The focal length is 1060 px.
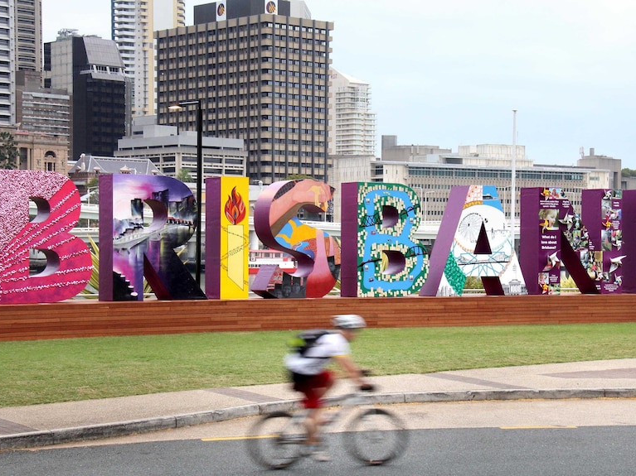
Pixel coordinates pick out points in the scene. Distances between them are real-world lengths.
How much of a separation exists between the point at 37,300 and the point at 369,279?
8791mm

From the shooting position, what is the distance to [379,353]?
21.4 m

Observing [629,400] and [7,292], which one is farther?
[7,292]

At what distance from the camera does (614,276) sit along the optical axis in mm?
31839

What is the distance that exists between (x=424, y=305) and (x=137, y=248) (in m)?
8.09

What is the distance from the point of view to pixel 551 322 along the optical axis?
30.4 metres

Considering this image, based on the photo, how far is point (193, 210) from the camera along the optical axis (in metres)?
26.7

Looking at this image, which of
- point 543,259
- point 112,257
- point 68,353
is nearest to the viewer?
point 68,353

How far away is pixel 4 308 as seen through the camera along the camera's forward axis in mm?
23436

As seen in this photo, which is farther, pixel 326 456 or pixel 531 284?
pixel 531 284

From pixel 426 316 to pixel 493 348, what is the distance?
6.06m

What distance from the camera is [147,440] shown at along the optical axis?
13.1 meters

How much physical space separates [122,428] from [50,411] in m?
1.48

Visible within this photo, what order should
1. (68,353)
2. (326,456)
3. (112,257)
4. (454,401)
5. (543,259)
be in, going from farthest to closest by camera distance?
1. (543,259)
2. (112,257)
3. (68,353)
4. (454,401)
5. (326,456)

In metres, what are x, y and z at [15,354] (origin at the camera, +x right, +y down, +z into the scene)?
(-5.90, 2.28, 20.66)

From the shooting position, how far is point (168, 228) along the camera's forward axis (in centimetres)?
2603

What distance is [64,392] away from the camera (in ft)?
52.0

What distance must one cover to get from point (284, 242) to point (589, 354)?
871 centimetres

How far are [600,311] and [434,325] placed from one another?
5.70m

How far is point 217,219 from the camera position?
2647cm

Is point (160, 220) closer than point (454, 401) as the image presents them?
No

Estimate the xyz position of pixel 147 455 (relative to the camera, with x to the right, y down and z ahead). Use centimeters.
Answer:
(-197, 252, 1221)

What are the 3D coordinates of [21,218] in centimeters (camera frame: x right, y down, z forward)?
(-670, -43, 2392)
